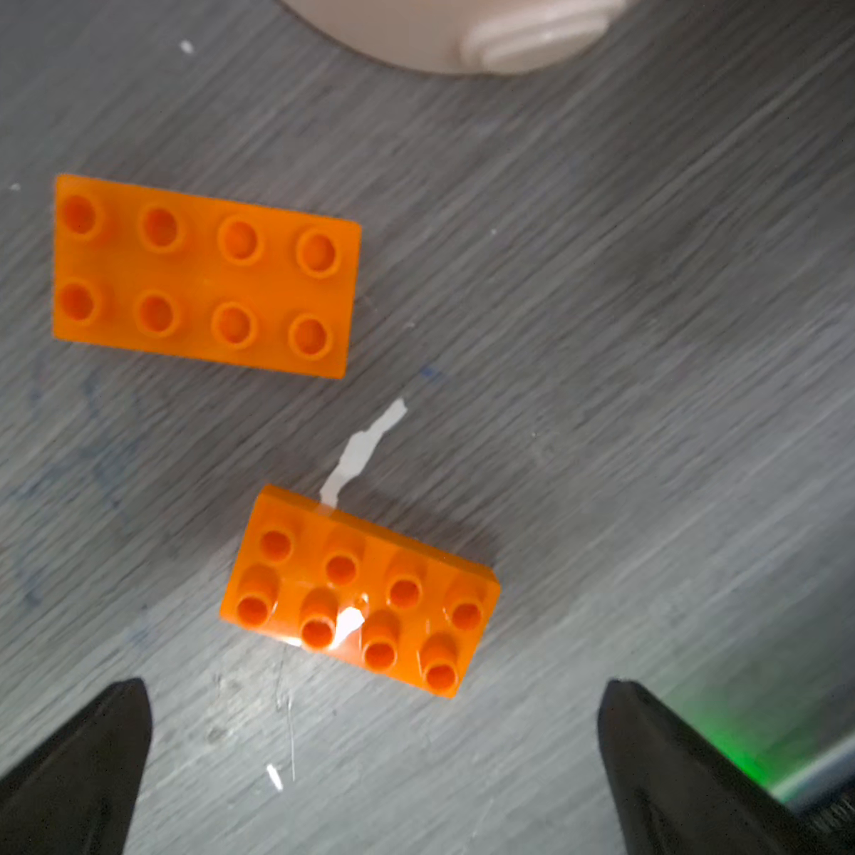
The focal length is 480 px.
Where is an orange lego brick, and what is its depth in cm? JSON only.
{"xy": [197, 277], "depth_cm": 9.7}
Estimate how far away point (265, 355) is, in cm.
10.0
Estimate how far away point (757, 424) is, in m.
0.12
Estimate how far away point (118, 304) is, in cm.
9.9
